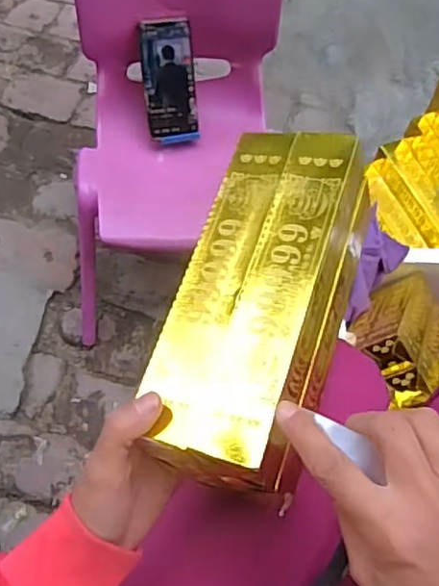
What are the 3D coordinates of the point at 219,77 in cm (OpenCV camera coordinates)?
(-0.1, -31.7, 91.8)

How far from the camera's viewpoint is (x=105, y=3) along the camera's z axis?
801mm

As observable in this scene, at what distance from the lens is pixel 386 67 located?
129.5cm

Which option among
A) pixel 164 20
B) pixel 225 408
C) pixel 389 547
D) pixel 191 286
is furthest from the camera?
pixel 164 20

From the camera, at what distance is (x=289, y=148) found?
433 millimetres

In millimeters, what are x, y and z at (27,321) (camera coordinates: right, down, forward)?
(-318, 48, 1001)

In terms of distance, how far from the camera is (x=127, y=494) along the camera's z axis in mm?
368

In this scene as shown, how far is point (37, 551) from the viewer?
362 mm

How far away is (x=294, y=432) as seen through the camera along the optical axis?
0.326 metres

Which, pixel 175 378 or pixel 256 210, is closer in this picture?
pixel 175 378

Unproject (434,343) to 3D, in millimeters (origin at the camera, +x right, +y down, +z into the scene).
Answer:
(259, 61, 770)

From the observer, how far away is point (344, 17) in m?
1.361

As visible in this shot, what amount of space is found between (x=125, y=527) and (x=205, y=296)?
15.3 centimetres

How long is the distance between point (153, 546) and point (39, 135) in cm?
94.0

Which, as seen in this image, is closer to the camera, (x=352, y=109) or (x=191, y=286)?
(x=191, y=286)

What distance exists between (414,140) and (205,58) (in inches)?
14.43

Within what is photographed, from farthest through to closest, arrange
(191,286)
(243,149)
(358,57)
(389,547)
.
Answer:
(358,57) > (243,149) > (191,286) > (389,547)

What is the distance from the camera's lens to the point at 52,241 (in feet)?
3.561

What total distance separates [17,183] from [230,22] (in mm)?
529

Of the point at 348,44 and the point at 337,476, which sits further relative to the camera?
the point at 348,44

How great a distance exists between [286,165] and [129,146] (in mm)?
505

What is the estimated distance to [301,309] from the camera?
1.216 feet

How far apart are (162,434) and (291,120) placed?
38.99 inches
